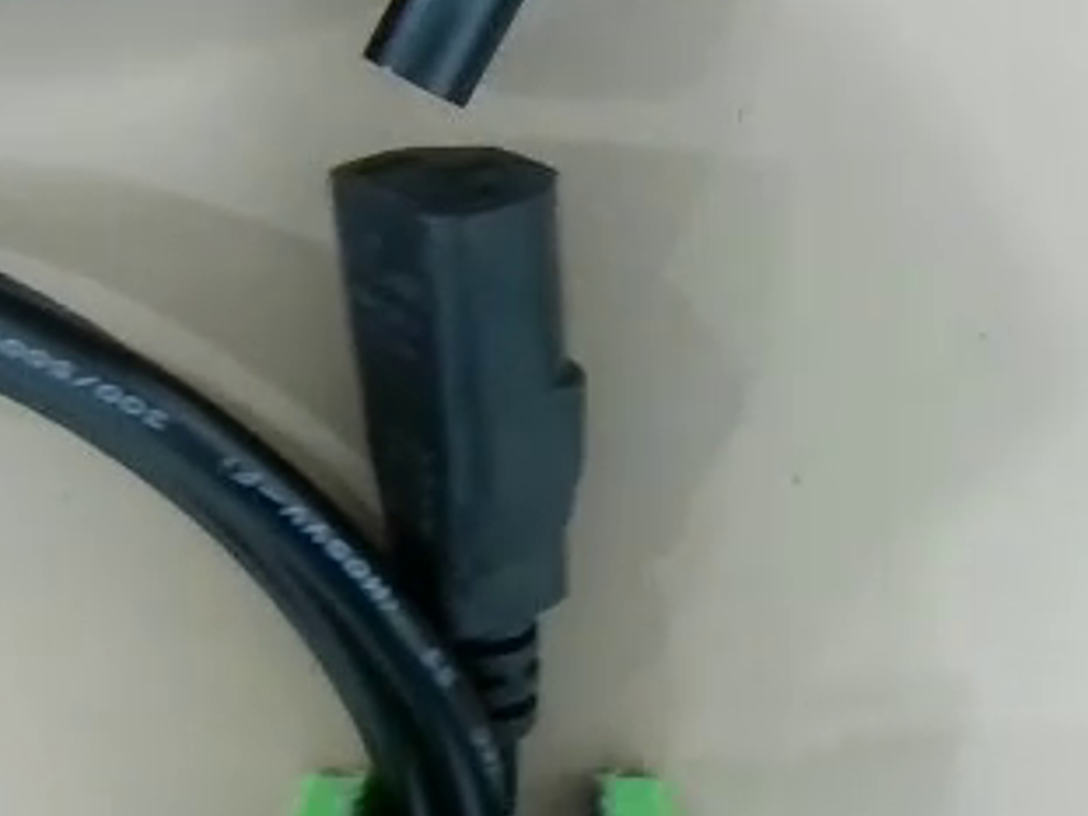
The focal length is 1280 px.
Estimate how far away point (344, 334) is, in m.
0.126
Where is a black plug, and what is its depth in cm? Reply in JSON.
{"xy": [446, 397], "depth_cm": 11.1}
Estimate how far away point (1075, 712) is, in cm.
15.9
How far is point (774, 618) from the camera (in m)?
0.146
